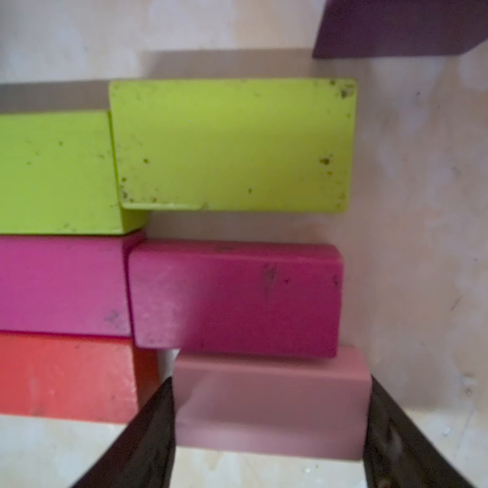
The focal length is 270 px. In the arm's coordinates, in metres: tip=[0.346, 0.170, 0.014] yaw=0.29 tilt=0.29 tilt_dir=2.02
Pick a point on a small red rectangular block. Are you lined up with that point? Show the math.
Small red rectangular block: at (32, 375)
Where the gripper would land: (261, 397)
Gap right in the picture: about -0.073 m
Gap up in the picture: about 0.011 m
Picture right, in the arm's axes = (cos(yaw), sin(yaw)) = (cos(0.29), sin(0.29)) = (0.958, 0.286)
Picture up, in the arm's axes = (-sin(yaw), cos(yaw)) = (-0.286, 0.958)
Move = gap right * picture right + gap up * picture up = -0.073 * (0.958, 0.286) + 0.011 * (-0.286, 0.958) = (-0.073, -0.010) m
New position = tip + move = (0.346, 0.170) + (-0.073, -0.010) = (0.273, 0.160) m
Length of the move = sqrt((-0.073)^2 + (-0.010)^2) = 0.074 m
Lined up (within 0.02 m)? 0.074 >= 0.02, so no
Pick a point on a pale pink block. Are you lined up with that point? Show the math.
Pale pink block: at (290, 407)
Where the gripper would land: (261, 397)
Gap right in the picture: about 0.009 m
Gap up in the picture: about 0.008 m, after correcting for the viewing angle (in raw pixels, the point is below the landing spot)
Picture right, in the arm's axes = (cos(yaw), sin(yaw)) = (cos(0.29), sin(0.29)) = (0.958, 0.286)
Picture up, in the arm's axes = (-sin(yaw), cos(yaw)) = (-0.286, 0.958)
Move = gap right * picture right + gap up * picture up = 0.009 * (0.958, 0.286) + 0.008 * (-0.286, 0.958) = (0.006, 0.010) m
New position = tip + move = (0.346, 0.170) + (0.006, 0.010) = (0.352, 0.180) m
Length of the move = sqrt(0.006^2 + 0.010^2) = 0.012 m
Lined up (within 0.02 m)? 0.012 < 0.02, so yes
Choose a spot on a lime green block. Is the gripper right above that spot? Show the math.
Lime green block: at (222, 144)
Where the gripper would land: (261, 397)
Gap right in the picture: about -0.010 m
Gap up in the picture: about 0.077 m
Picture right, in the arm's axes = (cos(yaw), sin(yaw)) = (cos(0.29), sin(0.29)) = (0.958, 0.286)
Picture up, in the arm's axes = (-sin(yaw), cos(yaw)) = (-0.286, 0.958)
Move = gap right * picture right + gap up * picture up = -0.010 * (0.958, 0.286) + 0.077 * (-0.286, 0.958) = (-0.032, 0.071) m
New position = tip + move = (0.346, 0.170) + (-0.032, 0.071) = (0.314, 0.241) m
Length of the move = sqrt((-0.032)^2 + 0.071^2) = 0.078 m
Lined up (within 0.02 m)? 0.078 >= 0.02, so no
